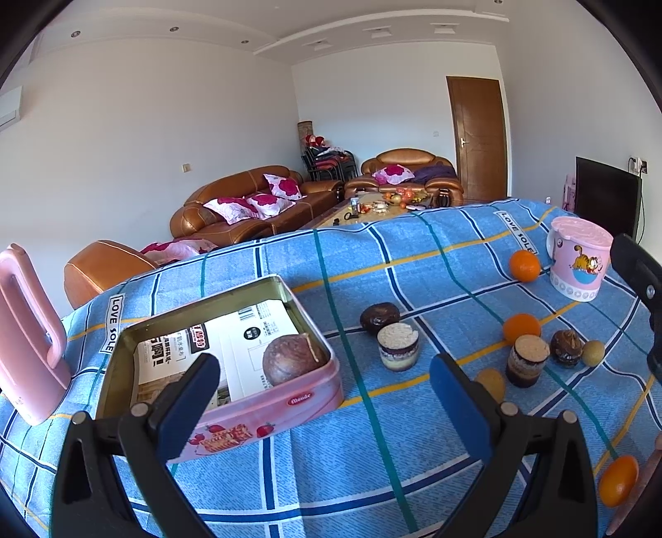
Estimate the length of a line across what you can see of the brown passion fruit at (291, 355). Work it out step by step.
True span: about 3.9 cm
Edges: (262, 368), (313, 346)
Span in pixels = sqrt((313 - 262)^2 + (368 - 346)^2) = 56 px
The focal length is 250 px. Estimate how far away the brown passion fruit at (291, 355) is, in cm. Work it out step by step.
Distance from the camera = focal length * true span / span in pixels = 250 * 3.9 / 56 = 17.4 cm
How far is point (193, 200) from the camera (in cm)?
215.6
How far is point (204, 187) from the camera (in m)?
2.275
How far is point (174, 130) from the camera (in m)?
1.924
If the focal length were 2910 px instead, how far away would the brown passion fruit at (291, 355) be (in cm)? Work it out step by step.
Distance from the camera = focal length * true span / span in pixels = 2910 * 3.9 / 56 = 202.7 cm
